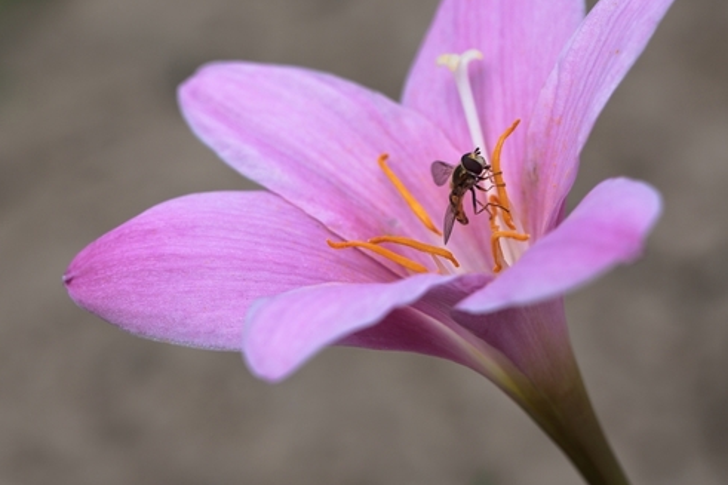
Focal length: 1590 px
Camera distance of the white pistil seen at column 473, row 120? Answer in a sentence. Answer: The depth is 5.7 in.
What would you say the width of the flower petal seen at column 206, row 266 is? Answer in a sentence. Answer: It measures about 0.5 in.
